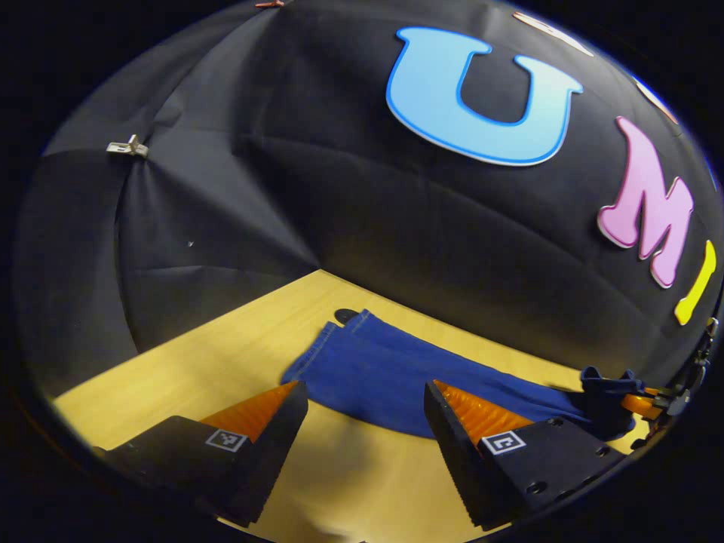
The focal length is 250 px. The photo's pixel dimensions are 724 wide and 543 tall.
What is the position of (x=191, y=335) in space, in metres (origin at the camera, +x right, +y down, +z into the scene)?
(-0.218, 0.092, 0.243)

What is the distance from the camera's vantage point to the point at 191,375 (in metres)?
0.188

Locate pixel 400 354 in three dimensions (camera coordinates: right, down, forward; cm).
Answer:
(5.6, 13.9, 33.6)

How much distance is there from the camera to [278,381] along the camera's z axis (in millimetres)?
231

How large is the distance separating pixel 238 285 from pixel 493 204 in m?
0.553

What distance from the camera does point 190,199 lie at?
0.386 m

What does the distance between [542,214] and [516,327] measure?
10.26 inches

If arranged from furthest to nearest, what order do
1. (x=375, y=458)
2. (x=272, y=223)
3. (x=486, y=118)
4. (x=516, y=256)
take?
1. (x=272, y=223)
2. (x=516, y=256)
3. (x=486, y=118)
4. (x=375, y=458)

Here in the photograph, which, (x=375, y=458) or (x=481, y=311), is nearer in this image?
(x=375, y=458)

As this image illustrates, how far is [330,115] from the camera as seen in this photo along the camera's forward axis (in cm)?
32.7

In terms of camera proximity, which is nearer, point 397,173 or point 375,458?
point 375,458

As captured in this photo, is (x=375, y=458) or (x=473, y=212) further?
(x=473, y=212)

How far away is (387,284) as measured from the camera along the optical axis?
0.484 m

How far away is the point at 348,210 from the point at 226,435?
0.407m

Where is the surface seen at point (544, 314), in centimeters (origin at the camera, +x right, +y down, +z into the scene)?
(34.9, 9.3, 35.8)

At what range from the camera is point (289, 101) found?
1.096ft

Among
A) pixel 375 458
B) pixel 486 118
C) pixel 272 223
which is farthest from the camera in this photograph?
pixel 272 223

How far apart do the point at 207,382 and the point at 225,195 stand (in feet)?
1.334

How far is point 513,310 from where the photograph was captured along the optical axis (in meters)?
0.387

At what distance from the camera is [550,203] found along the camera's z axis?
0.264 meters

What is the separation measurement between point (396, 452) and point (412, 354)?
0.189 meters

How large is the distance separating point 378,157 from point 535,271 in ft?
1.095

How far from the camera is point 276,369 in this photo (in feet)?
0.816
